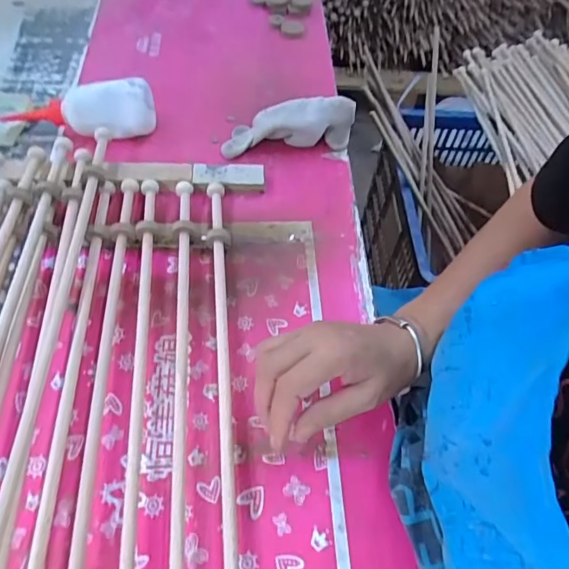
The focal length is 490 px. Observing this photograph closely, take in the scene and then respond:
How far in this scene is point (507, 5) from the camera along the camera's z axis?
1.410 meters

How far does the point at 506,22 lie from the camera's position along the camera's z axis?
139.8 centimetres

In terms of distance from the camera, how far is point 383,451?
0.408 m

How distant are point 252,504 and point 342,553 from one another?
3.01 inches

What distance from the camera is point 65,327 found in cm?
45.5

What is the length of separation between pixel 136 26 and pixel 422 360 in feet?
2.083

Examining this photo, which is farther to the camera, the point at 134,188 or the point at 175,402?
the point at 134,188

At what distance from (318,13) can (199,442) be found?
2.242ft

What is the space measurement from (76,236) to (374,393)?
1.094 ft

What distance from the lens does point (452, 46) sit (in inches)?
62.17

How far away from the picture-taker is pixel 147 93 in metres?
0.583

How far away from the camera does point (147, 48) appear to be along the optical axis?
2.313 ft

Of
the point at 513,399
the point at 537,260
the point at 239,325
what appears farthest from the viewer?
the point at 239,325

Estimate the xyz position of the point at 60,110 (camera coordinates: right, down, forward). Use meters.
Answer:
(-0.264, -0.206, 0.575)

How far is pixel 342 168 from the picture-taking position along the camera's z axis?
0.585 m

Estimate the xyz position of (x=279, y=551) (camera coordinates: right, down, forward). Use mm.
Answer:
(-3, 199, 367)

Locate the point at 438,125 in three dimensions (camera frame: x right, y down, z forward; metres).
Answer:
(0.335, -0.345, 1.045)

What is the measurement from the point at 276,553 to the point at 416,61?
150.8 cm

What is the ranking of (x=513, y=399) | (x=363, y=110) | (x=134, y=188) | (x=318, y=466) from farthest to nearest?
(x=363, y=110), (x=134, y=188), (x=318, y=466), (x=513, y=399)

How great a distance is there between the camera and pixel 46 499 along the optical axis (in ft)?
1.250

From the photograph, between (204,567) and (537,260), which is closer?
(537,260)

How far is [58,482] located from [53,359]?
107 millimetres

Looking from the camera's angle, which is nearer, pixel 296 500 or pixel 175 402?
pixel 296 500
